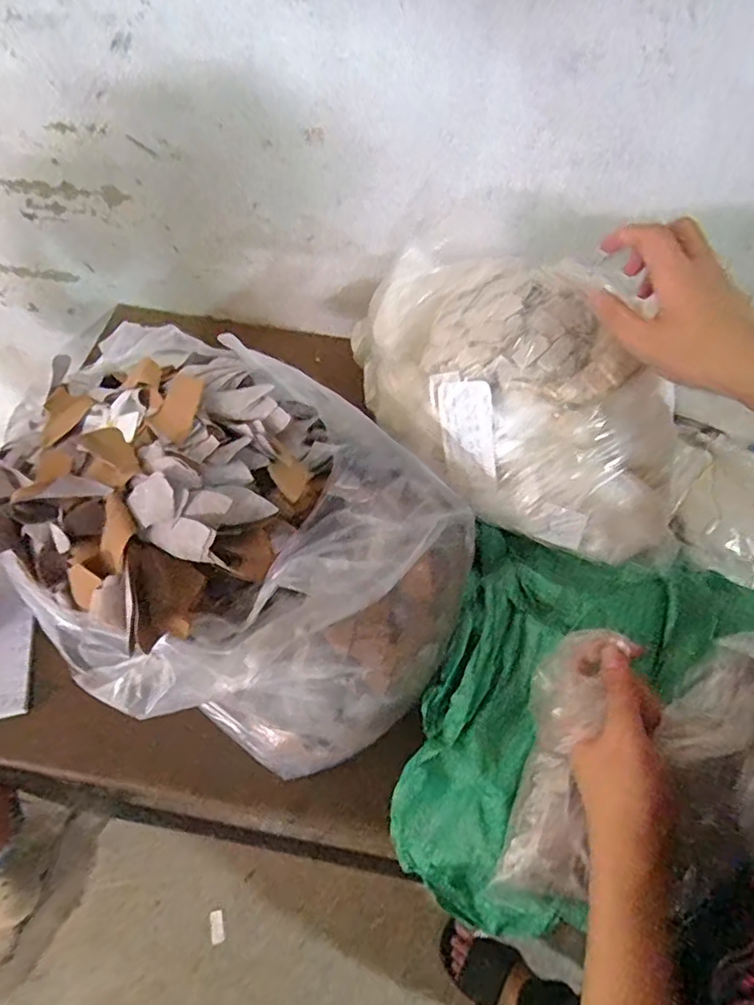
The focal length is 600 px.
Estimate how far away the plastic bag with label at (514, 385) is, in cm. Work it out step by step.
Endpoints: (364, 400), (672, 400)
Actual size ≈ 28.3 cm
Apparent size = 672 − 364 = 308 px
Distance = focal length × actual size ÷ apparent size = 600 × 28.3 ÷ 308 = 55.1 cm
